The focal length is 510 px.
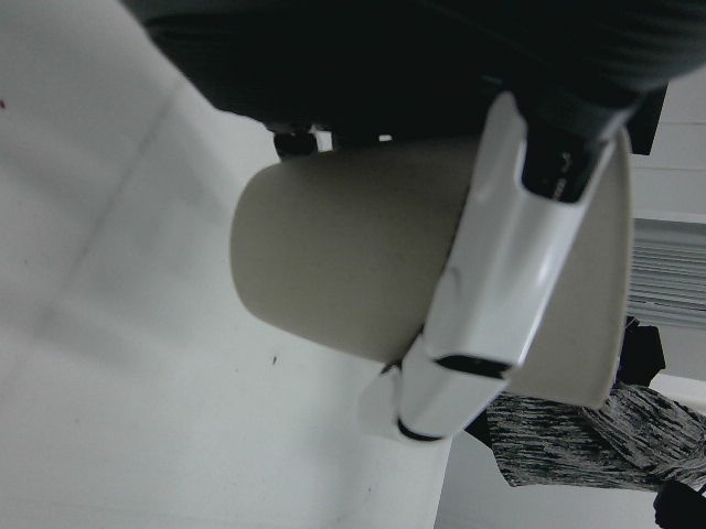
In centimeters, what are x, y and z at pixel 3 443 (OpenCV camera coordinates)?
(-14.5, 7.5, 21.0)

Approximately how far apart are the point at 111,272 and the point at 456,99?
0.215 m

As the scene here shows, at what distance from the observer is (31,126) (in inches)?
8.04

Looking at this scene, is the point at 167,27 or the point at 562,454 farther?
the point at 562,454

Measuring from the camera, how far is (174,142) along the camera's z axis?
27.8 cm

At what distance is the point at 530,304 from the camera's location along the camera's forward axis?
7.9 cm

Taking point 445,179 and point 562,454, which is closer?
point 445,179

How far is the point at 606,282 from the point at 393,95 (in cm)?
5.1

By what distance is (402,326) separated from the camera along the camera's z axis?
0.109 metres

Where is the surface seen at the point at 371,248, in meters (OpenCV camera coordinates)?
(0.004, -0.003, 0.112)

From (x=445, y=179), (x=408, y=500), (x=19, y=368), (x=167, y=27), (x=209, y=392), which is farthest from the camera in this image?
(x=408, y=500)

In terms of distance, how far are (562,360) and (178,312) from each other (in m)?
0.242

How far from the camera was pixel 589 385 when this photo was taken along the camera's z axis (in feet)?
0.329

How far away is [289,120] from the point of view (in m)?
0.100

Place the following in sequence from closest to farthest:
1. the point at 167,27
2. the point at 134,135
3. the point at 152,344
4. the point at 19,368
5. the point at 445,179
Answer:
the point at 167,27 → the point at 445,179 → the point at 19,368 → the point at 134,135 → the point at 152,344

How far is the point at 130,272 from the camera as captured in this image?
0.852 feet

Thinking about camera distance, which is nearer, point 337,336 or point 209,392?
point 337,336

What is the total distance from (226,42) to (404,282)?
0.057m

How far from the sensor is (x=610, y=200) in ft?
0.296

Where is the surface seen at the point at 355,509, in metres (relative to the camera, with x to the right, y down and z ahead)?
(0.001, 0.295, 0.606)

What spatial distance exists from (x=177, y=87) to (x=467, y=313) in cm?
24.7

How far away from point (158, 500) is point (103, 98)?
224 millimetres

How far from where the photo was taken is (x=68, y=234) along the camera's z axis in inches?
8.88
